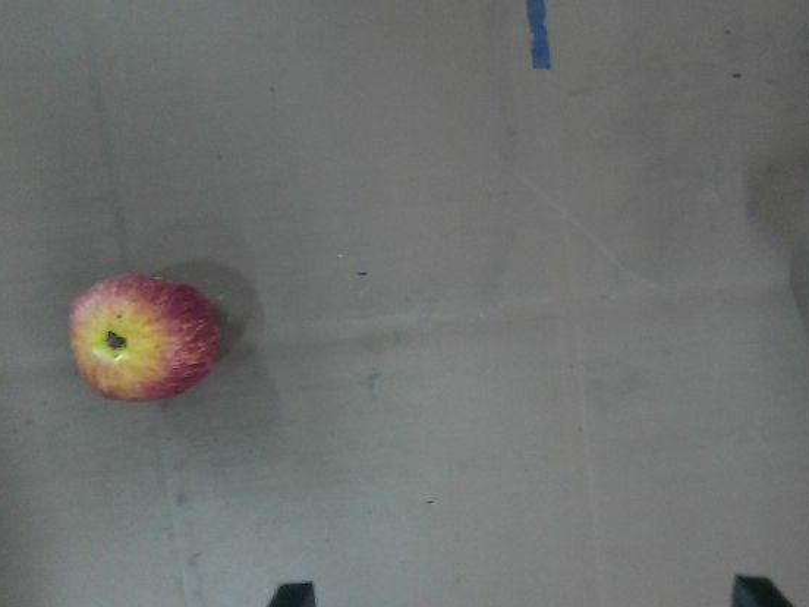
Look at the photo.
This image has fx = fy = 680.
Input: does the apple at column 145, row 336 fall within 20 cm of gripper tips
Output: no
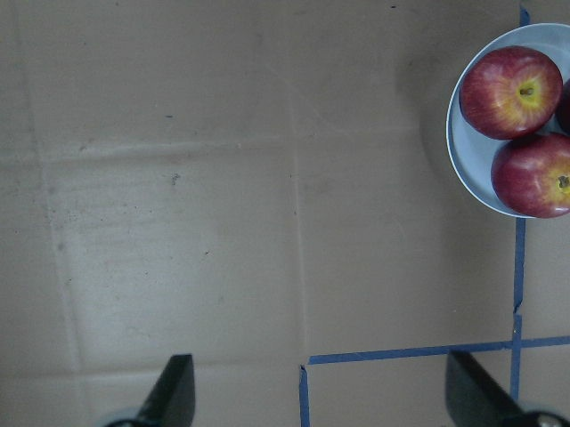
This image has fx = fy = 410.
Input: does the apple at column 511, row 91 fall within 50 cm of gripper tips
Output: yes
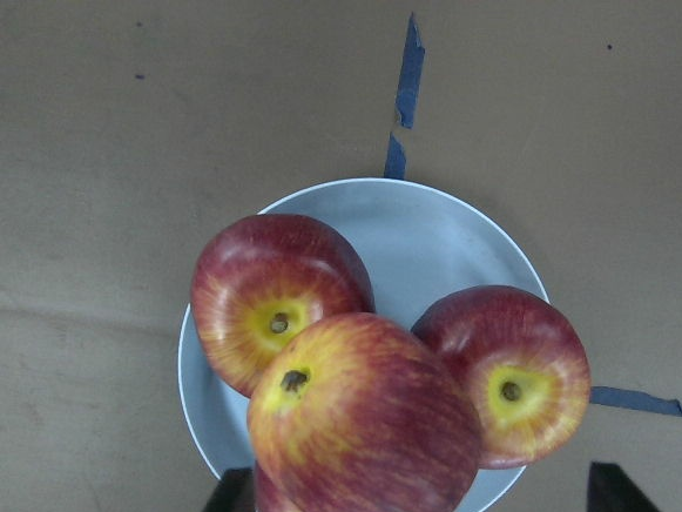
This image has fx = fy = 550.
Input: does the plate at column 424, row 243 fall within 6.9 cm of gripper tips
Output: no
